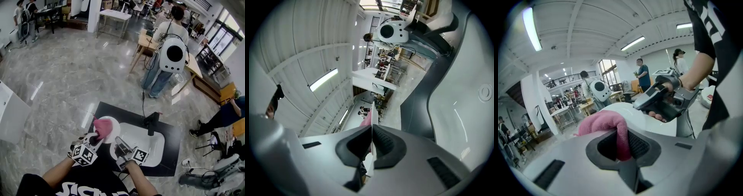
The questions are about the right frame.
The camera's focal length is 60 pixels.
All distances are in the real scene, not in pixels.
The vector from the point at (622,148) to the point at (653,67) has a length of 4.26 m.
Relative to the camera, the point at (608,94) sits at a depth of 1.08 m.
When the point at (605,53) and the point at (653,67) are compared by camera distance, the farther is the point at (653,67).
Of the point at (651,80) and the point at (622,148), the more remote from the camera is the point at (651,80).
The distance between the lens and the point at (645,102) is 0.14 m.
